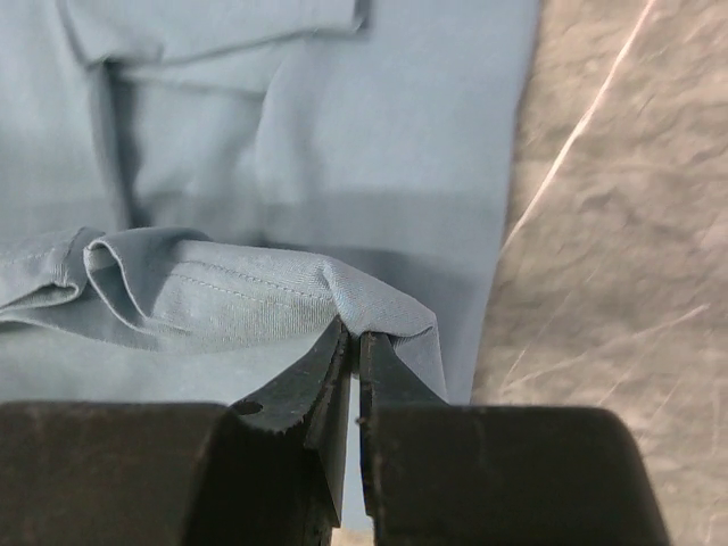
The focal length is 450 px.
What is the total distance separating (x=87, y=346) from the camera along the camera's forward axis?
0.599 ft

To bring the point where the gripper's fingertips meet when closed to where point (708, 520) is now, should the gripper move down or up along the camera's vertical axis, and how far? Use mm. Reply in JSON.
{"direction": "down", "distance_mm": 96}

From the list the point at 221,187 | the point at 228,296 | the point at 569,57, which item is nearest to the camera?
the point at 228,296

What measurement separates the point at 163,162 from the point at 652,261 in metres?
0.217

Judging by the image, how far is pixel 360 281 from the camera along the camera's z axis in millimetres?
133

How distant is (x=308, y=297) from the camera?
0.136 meters

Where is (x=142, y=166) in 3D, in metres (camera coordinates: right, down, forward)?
(-0.106, -0.048, 0.205)

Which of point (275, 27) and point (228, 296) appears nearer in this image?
point (228, 296)

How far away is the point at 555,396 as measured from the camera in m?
0.203

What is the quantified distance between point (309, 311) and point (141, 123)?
13.3 cm

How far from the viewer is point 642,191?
17.9 centimetres

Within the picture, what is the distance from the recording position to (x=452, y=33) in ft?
0.573

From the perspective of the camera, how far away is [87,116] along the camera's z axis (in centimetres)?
20.0

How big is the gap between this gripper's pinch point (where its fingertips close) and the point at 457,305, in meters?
0.059

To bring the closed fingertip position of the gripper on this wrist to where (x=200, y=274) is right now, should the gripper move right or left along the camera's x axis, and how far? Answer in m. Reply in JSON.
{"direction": "left", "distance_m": 0.051}

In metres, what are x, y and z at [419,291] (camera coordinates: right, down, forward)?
(0.020, 0.009, 0.192)

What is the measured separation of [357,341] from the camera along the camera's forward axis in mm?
123

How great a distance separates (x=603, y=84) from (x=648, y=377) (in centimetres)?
12.5

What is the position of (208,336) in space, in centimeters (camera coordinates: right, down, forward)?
(-5.5, 2.2, 14.9)

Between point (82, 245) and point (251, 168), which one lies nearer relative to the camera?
point (82, 245)

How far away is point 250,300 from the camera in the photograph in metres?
0.141

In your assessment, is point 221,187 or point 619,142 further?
point 221,187

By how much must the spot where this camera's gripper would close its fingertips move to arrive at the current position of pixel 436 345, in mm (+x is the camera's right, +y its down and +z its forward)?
(27, 7, 5)

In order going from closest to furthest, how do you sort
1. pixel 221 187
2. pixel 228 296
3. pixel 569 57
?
1. pixel 228 296
2. pixel 569 57
3. pixel 221 187

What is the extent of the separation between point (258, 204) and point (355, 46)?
0.251 ft

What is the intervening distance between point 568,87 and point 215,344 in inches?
6.47

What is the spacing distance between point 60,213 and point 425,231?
180mm
